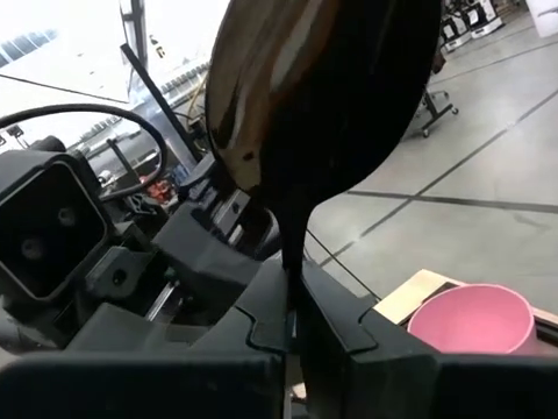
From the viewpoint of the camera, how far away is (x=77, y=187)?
151mm

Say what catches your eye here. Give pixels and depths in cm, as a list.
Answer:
- spoon (313, 105): 8.2 cm

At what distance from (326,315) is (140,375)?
44 millimetres

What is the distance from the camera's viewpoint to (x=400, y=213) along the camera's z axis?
10.632 ft

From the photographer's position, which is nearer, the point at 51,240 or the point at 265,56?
the point at 265,56

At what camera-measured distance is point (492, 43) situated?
19.680ft

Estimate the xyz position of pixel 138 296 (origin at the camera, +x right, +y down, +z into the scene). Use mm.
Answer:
(-61, 37, 159)

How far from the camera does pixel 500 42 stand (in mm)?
5838

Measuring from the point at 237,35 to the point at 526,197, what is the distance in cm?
292.0

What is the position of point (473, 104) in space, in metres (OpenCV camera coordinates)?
(2.339, -1.269, 4.709)

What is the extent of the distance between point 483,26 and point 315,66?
734.4 cm

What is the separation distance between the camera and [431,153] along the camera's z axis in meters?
4.030

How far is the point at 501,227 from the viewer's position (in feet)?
7.796

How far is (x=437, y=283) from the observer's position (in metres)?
0.717

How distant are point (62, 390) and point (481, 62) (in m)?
6.681

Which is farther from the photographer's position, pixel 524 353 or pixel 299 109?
pixel 524 353

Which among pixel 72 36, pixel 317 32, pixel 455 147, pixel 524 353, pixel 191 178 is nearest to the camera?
pixel 317 32

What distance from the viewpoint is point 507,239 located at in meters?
2.247
